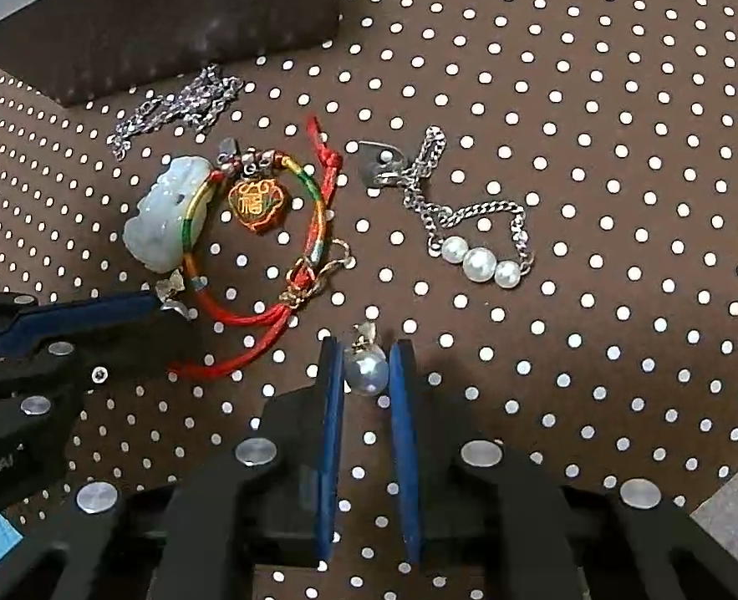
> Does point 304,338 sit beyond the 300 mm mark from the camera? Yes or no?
No.
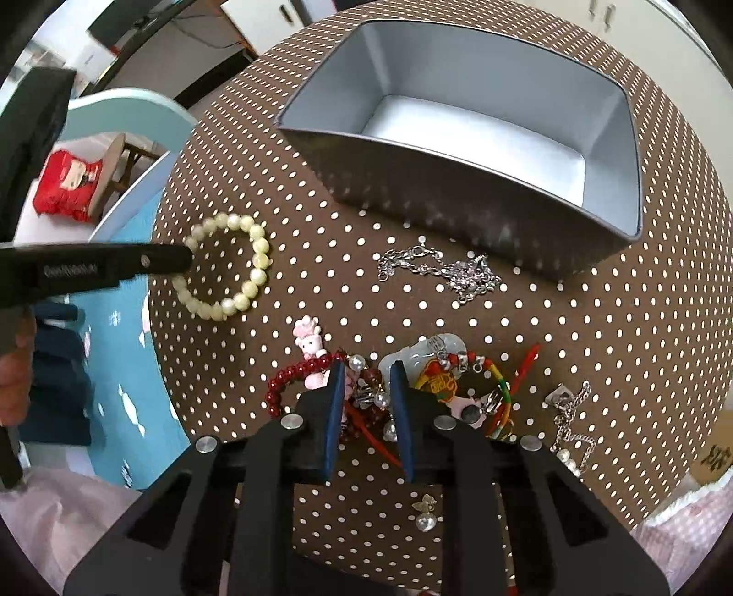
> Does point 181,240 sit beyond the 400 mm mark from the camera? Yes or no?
No.
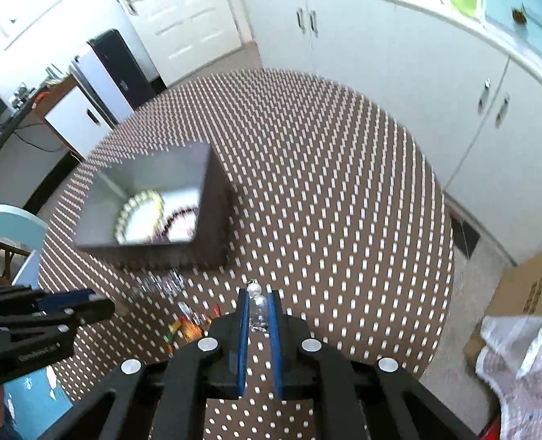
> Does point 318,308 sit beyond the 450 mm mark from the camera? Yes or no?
No.
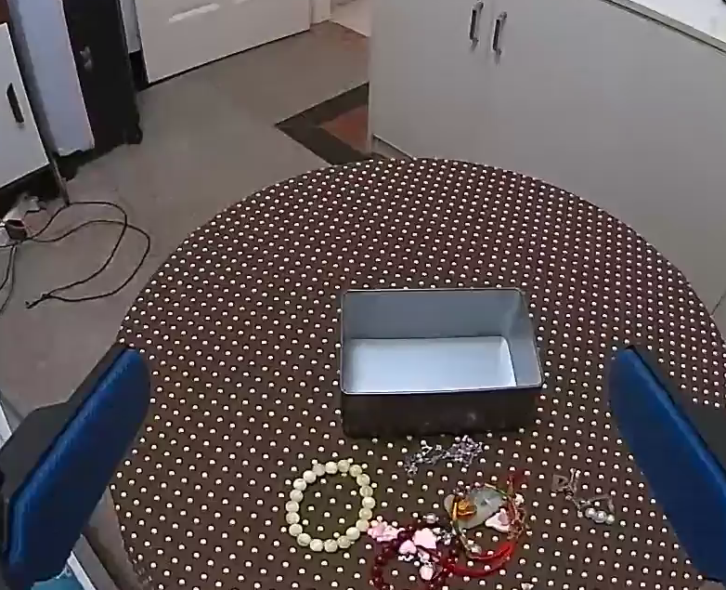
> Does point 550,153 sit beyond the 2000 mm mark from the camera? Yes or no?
No.
